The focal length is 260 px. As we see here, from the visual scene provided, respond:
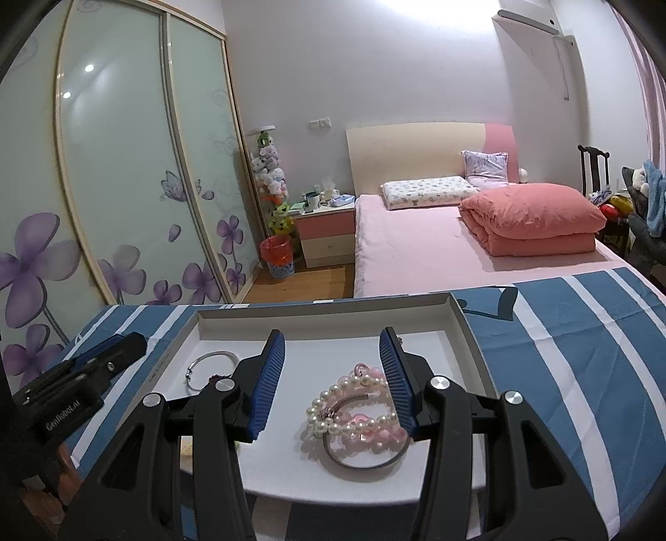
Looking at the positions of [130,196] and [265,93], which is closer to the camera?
[130,196]

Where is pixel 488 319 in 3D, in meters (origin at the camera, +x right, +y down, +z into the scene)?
(0.180, 0.057, 0.254)

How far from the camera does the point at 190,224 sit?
4.355ft

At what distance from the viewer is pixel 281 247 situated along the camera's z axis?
188.8 centimetres

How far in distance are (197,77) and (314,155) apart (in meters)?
1.158

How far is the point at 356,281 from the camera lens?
3.353 ft

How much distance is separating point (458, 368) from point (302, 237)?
1.814m

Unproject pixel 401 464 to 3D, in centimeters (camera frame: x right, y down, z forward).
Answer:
(5.0, 14.1, 14.2)

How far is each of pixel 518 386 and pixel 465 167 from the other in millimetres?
2021

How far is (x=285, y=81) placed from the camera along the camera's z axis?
167.0 centimetres

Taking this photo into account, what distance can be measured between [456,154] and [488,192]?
920 mm

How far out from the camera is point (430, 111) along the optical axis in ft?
5.485

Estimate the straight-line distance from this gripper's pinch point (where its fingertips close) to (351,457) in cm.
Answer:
10.8

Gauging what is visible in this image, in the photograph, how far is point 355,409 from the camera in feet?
0.597

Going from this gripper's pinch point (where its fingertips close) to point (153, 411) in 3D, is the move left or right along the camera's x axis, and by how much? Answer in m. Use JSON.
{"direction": "left", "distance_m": 0.056}

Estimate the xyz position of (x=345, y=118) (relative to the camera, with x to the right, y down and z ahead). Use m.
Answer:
(0.104, -1.206, 1.795)

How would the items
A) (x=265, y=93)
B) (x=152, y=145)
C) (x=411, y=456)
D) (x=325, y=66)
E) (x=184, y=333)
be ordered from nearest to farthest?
1. (x=411, y=456)
2. (x=184, y=333)
3. (x=152, y=145)
4. (x=325, y=66)
5. (x=265, y=93)

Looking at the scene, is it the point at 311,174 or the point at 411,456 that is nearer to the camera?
the point at 411,456

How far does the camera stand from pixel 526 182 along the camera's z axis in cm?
171.4

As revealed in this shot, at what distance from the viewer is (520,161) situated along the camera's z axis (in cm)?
170.4

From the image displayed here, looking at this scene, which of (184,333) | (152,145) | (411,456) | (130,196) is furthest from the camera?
(152,145)

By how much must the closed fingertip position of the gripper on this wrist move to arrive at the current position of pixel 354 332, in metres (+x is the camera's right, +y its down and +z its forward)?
(0.023, 0.032, 0.150)

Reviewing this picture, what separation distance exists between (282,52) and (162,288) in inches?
79.06

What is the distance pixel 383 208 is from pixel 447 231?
1.819ft

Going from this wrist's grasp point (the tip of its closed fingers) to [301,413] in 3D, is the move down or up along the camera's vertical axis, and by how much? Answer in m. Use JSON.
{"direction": "down", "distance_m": 0.088}

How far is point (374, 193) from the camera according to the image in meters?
1.983

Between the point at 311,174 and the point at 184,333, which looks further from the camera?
the point at 311,174
